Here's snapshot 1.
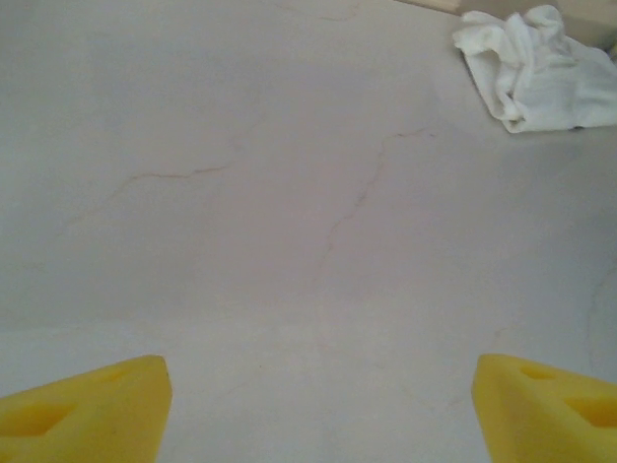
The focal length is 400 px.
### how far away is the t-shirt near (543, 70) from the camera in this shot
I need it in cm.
Close to 48.8 cm.

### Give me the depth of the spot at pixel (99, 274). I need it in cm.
I'd say 25.8 cm.

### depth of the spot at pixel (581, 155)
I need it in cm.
I'd estimate 50.4 cm.

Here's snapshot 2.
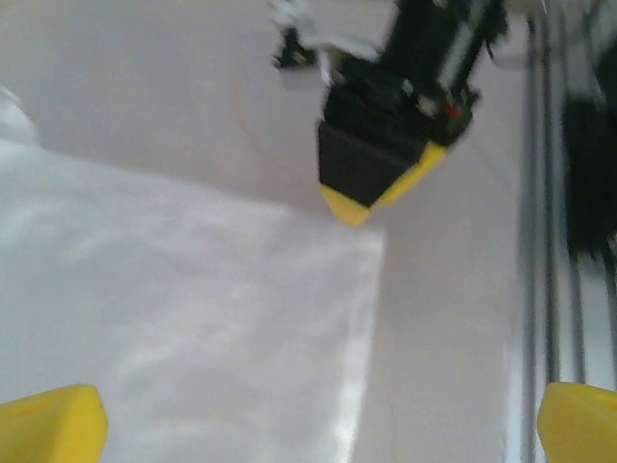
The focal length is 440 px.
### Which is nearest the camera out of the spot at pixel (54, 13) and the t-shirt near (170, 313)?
The t-shirt near (170, 313) is the nearer one.

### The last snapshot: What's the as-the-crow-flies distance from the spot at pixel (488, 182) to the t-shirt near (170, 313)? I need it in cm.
Close to 31.5 cm.

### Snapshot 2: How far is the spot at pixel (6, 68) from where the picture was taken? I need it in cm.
53.8 cm.

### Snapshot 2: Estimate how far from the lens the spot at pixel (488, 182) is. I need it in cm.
The spot at pixel (488, 182) sits about 42.0 cm away.

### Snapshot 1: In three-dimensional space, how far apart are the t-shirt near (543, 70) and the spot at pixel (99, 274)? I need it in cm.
About 53.7 cm.

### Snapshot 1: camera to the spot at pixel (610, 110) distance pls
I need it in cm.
52.7 cm.

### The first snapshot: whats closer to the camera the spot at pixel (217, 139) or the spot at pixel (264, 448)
The spot at pixel (264, 448), it seems.

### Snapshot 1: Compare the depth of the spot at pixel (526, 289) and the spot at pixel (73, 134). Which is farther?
The spot at pixel (526, 289) is further away.

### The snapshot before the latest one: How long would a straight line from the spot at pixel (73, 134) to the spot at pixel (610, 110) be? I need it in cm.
About 63.4 cm.

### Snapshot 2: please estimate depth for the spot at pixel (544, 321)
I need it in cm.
Around 34.1 cm.

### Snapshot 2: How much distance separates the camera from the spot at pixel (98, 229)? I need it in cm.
40.5 cm, roughly.

